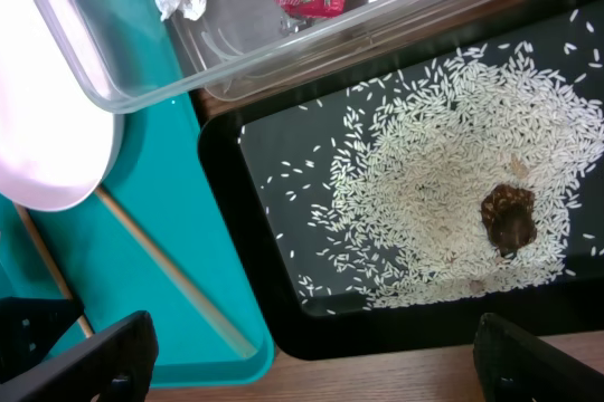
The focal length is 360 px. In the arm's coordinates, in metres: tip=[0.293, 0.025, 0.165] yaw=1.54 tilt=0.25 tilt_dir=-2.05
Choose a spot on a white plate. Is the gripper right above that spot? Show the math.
White plate: pixel (39, 139)
Going straight down, the gripper lands at: (369, 175)
Offset right in the image ~ -0.281 m
Offset up in the image ~ 0.014 m
Image right, in the arm's axes = (cos(yaw), sin(yaw)) = (cos(1.54), sin(1.54)) = (0.031, 1.000)
Image up, in the arm's axes = (-sin(yaw), cos(yaw)) = (-1.000, 0.031)
Move = offset right * image right + offset up * image up = -0.281 * (0.031, 1.000) + 0.014 * (-1.000, 0.031) = (-0.023, -0.281) m
New position = tip + move = (0.293, 0.025) + (-0.023, -0.281) = (0.270, -0.256) m
Distance to move = sqrt((-0.023)**2 + (-0.281)**2) = 0.282 m
Lined up (within 0.02 m)? 0.282 >= 0.02, so no
